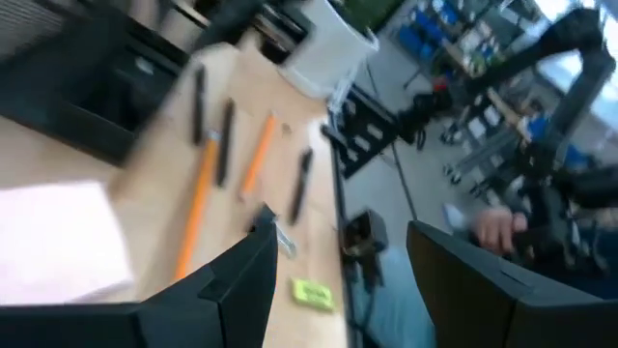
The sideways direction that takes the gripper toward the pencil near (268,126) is left.
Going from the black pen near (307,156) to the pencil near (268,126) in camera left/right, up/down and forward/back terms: 5.0 cm to the left, 3.8 cm up and 1.4 cm back.
